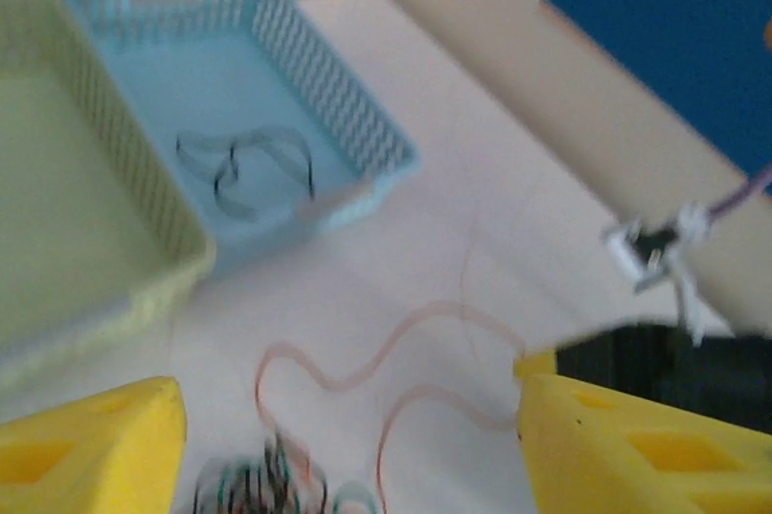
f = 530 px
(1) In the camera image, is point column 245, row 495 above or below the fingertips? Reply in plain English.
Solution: Point column 245, row 495 appears below the fingertips in the camera image.
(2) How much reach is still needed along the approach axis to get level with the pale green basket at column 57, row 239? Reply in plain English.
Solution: The along-axis distance from the fingertips to the pale green basket at column 57, row 239 works out to 27.3 centimetres.
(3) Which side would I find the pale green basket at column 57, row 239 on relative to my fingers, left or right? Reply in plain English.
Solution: The pale green basket at column 57, row 239 lies to the gripper's left.
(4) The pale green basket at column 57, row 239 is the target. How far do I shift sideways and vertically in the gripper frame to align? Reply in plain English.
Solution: To line the gripper up with the pale green basket at column 57, row 239 in its own frame, it should move 21.8 centimetres left and 12.1 centimetres down.
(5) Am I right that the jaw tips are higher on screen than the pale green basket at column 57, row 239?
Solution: No.
